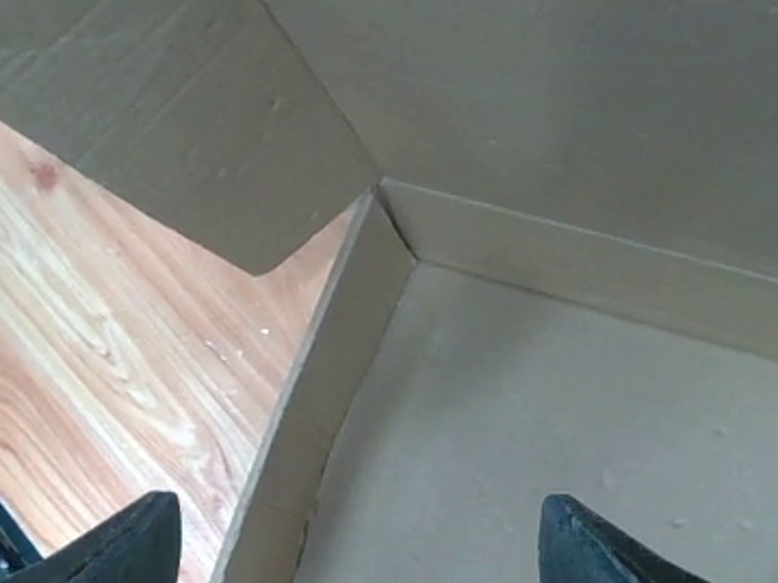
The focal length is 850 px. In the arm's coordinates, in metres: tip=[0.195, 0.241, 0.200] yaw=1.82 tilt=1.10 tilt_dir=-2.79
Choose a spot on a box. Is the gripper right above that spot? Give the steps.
Box: pixel (701, 159)
Going straight down, the gripper lands at: (436, 557)
Gap right in the image ≈ 0.076 m
Gap up in the image ≈ 0.083 m
Image right, in the arm's axes = (cos(yaw), sin(yaw)) = (cos(1.82), sin(1.82)) = (-0.247, 0.969)
Image up, in the arm's axes = (-sin(yaw), cos(yaw)) = (-0.969, -0.247)
Move = gap right × image right + gap up × image up = 0.076 × (-0.247, 0.969) + 0.083 × (-0.969, -0.247) = (-0.099, 0.053) m
New position = tip + move = (0.195, 0.241) + (-0.099, 0.053) = (0.096, 0.294) m
Distance to move = √((-0.099)² + 0.053²) = 0.112 m
Lined up (within 0.02 m)? 0.112 ≥ 0.02, so no
